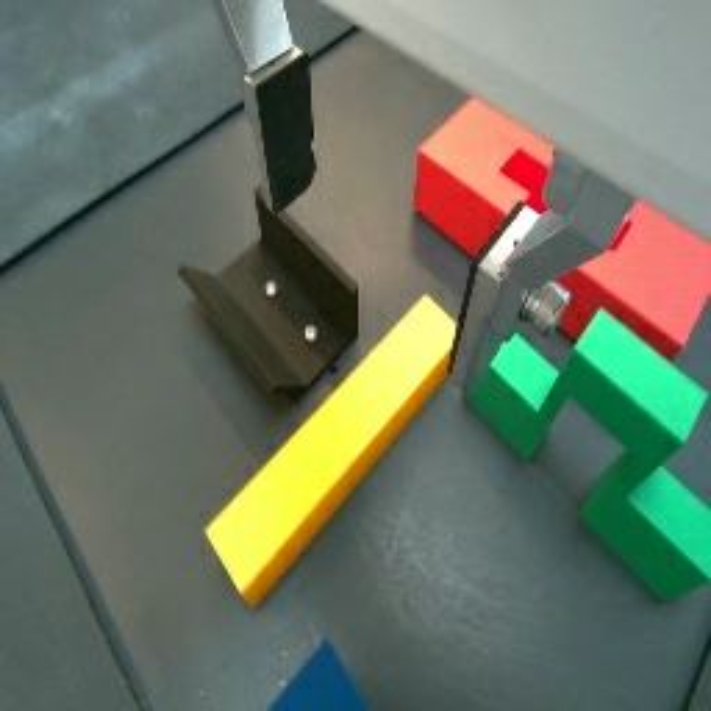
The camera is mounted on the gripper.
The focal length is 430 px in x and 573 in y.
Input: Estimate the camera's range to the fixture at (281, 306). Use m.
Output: about 0.367 metres
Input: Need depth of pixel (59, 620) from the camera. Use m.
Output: about 0.250 metres
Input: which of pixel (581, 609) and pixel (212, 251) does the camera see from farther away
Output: pixel (212, 251)
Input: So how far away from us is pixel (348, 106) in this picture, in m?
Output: about 0.498 metres
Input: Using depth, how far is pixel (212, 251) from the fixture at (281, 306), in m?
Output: about 0.090 metres
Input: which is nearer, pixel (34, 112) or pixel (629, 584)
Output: pixel (629, 584)
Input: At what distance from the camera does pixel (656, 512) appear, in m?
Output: about 0.250 metres
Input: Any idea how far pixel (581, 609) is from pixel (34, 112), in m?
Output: about 0.544 metres
